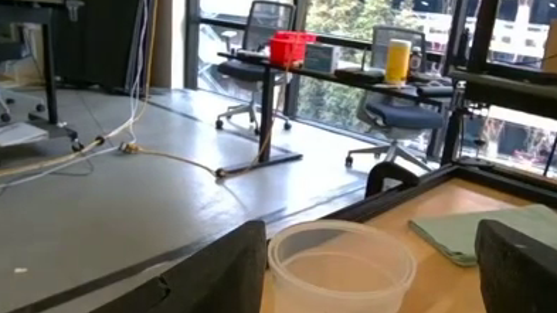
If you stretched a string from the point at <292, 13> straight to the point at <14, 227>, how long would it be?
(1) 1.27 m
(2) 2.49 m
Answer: (2) 2.49 m
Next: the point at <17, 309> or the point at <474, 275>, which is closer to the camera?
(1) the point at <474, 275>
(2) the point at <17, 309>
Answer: (1) the point at <474, 275>
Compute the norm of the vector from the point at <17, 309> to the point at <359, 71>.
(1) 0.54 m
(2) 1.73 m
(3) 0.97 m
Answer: (2) 1.73 m
